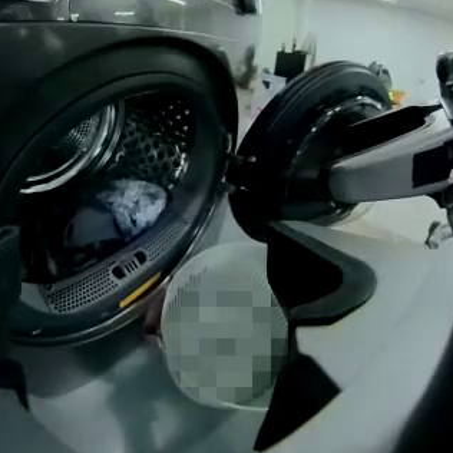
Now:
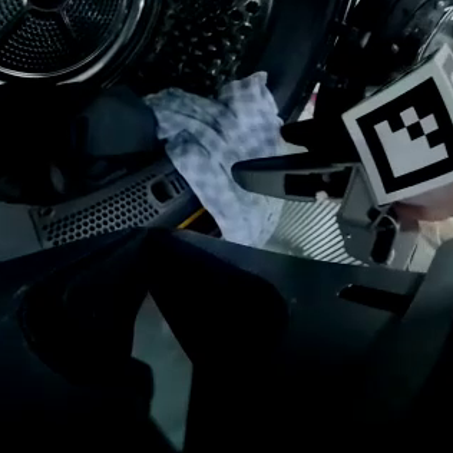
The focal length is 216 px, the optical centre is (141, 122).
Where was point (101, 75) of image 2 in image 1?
[76, 179]
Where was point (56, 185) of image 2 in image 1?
[52, 270]
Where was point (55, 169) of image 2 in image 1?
[50, 260]
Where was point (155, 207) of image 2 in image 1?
[115, 282]
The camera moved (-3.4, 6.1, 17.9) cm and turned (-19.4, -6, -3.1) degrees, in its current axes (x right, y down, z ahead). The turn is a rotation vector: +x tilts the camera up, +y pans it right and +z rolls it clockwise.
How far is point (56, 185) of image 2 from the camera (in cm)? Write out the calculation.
Match in image 1: (52, 270)
Lens distortion: too large to triangulate
Depth ≈ 22.7 cm
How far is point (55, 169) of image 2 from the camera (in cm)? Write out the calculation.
Match in image 1: (50, 260)
Lens distortion: too large to triangulate
Depth ≈ 23.6 cm
